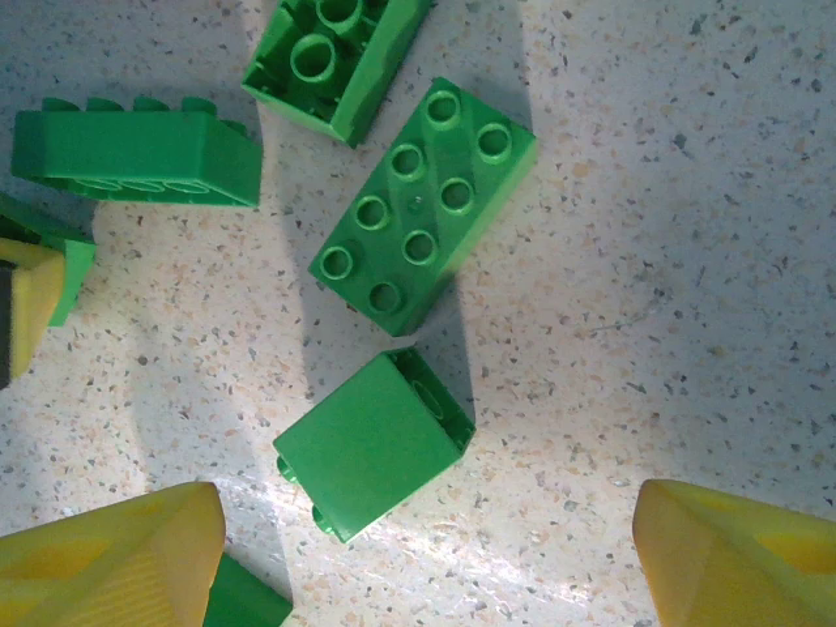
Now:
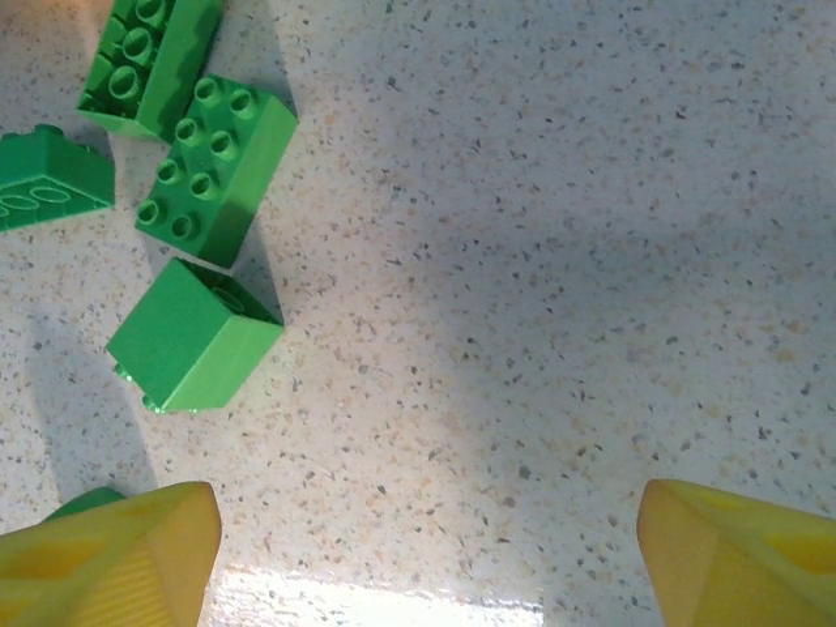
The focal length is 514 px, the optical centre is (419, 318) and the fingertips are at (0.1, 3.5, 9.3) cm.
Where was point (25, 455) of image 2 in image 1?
[121, 486]
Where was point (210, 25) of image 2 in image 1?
out of view
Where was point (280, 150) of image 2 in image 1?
[506, 197]
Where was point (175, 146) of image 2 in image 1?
[379, 173]
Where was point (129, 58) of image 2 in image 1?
[327, 23]
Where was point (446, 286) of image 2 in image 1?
[699, 436]
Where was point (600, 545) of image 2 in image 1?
out of view
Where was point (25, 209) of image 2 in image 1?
[143, 190]
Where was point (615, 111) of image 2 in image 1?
out of view
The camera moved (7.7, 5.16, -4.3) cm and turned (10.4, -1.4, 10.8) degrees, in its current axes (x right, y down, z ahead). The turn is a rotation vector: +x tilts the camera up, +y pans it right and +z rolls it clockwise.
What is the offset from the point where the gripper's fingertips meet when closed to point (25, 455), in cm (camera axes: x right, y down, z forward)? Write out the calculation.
Same point in image 1: (121, 486)
Lens distortion: small
Corrected for the turn = (121, 486) rotated by (-10.4, 1.4, -10.8) degrees = (160, 652)
Disparity in y = 652 - 455 = 197 px
Pixels from centre = 652 - 318 = 334 px
Depth = (focal length * move down - pixels from centre * move ahead) / disparity = (514 * 5.16 - 334 * (-4.3)) / 197 = (2652.24 - (-1436.2)) / 197 = 4088.44 / 197 = 20.8 cm
Right of the camera ~ -16.2 cm
Down from the camera ~ 5.6 cm
Offset = (right, down, depth) - fingertips = (-16.2, 5.6, 20.8) - (0.1, 3.5, 9.3) = (-16.3, 2.1, 11.5) cm
Between the fingers? no
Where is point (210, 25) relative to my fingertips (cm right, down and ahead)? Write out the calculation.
Same point in image 1: out of view, so can't triangulate
Depth ~ 20.5 cm
Right of the camera ~ -8.5 cm
Down from the camera ~ -11.9 cm
Offset = (right, down, depth) - fingertips = (-8.5, -11.9, 20.5) - (0.1, 3.5, 9.3) = (-8.6, -15.4, 11.2) cm
Between the fingers? no
